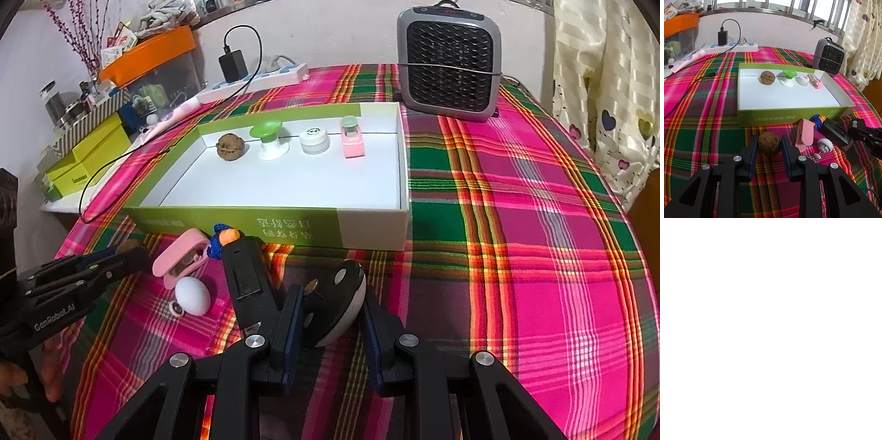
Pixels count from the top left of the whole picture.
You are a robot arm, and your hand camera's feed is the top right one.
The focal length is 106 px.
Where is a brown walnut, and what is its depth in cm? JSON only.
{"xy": [769, 146], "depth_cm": 10.3}
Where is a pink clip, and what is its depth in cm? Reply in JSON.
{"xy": [804, 135], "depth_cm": 12.9}
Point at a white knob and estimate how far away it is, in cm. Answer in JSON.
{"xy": [825, 145], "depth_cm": 12.5}
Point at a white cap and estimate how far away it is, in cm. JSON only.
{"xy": [803, 80], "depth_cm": 23.9}
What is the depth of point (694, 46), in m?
0.409
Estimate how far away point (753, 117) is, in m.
0.135
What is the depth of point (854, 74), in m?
0.575
